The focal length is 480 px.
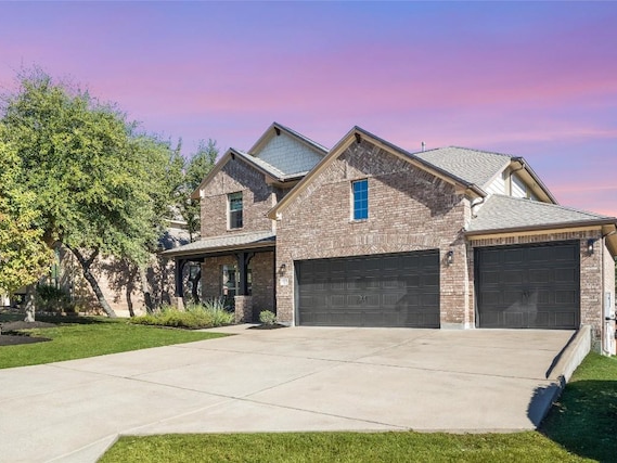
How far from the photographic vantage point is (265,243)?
71.3 ft

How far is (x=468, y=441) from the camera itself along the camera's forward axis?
17.8 ft

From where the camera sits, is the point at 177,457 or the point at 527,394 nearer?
the point at 177,457

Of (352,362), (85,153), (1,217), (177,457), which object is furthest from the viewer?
(85,153)

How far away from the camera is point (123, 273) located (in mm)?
31206

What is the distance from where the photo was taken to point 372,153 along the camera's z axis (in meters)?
18.2

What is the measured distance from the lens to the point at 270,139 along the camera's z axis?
2721 centimetres

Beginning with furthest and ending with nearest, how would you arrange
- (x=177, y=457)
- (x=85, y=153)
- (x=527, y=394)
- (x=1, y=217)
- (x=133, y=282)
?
(x=133, y=282), (x=85, y=153), (x=1, y=217), (x=527, y=394), (x=177, y=457)

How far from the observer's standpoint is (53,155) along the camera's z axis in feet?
61.7

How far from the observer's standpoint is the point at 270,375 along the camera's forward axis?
9462 millimetres

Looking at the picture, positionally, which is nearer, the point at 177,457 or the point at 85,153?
the point at 177,457

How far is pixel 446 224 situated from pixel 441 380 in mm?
8684

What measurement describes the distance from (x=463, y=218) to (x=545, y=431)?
1078 centimetres

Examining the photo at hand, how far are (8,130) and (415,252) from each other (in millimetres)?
16119

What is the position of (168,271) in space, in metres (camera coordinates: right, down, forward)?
(-9.47, 2.72, 33.13)

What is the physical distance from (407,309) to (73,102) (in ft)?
51.2

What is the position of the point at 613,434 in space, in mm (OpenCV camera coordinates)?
(3703, 2464, 5780)

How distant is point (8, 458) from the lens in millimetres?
5615

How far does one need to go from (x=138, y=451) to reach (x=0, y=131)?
16248 mm

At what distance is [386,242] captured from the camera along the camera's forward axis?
17583 mm

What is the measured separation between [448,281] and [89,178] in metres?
14.0

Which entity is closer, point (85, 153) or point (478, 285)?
point (478, 285)

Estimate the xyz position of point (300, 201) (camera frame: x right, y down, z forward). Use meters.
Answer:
(-0.31, -1.26, 20.14)
